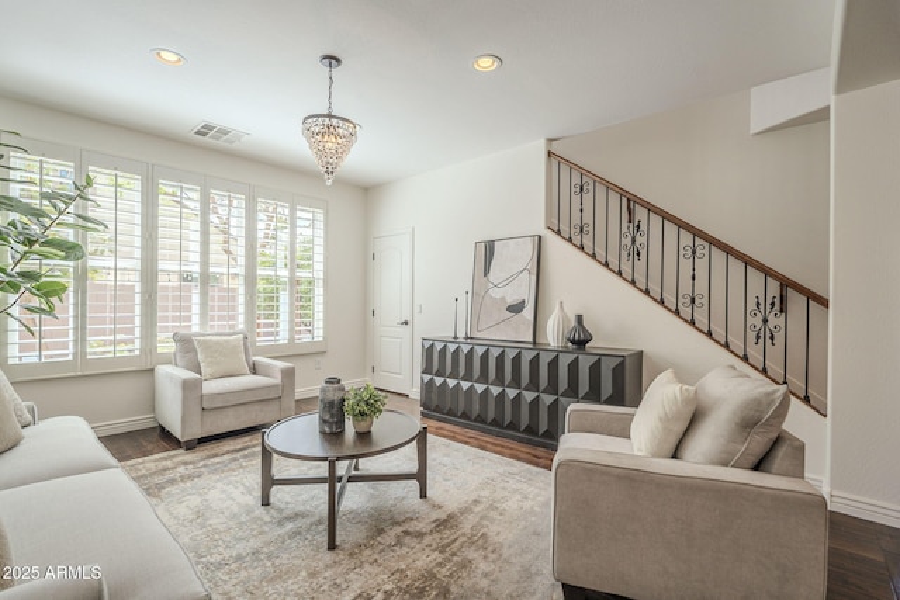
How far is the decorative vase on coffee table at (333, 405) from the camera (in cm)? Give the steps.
Endpoints: (332, 376), (331, 434)
Physical span ≈ 34.4 cm
Span in pixels = √((332 − 331)² + (434 − 376)²) = 58 px
Focal length ≈ 420 px
Distance = focal length × physical span ÷ span in pixels = 420 × 34.4 ÷ 58 = 249.1 cm
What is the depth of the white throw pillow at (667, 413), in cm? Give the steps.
Endpoints: (673, 371), (634, 453)
Physical span ≈ 38.6 cm
Span in pixels = √((673 − 634)² + (453 − 371)²) = 91 px
Distance = focal length × physical span ÷ span in pixels = 420 × 38.6 ÷ 91 = 178.2 cm
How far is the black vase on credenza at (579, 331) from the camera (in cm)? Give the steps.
Endpoints: (579, 314), (579, 349)
Physical span ≈ 30.8 cm
Span in pixels = 349 − 314 = 35 px
Distance = focal length × physical span ÷ span in pixels = 420 × 30.8 ÷ 35 = 369.6 cm
